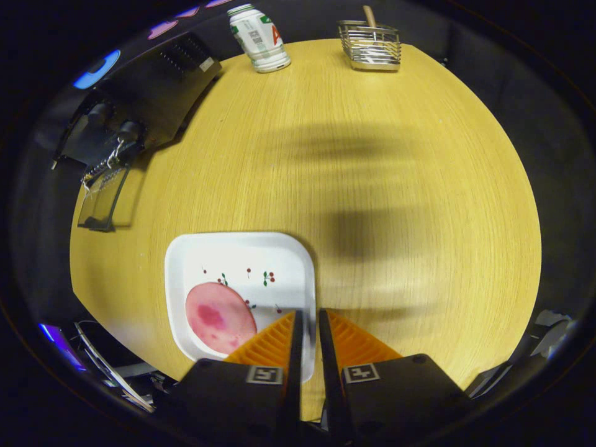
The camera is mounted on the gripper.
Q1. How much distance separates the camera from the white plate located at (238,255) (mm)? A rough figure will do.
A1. around 167 millimetres

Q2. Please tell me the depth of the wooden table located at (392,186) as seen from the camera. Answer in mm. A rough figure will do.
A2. around 146 millimetres

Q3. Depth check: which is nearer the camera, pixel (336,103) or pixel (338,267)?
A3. pixel (338,267)

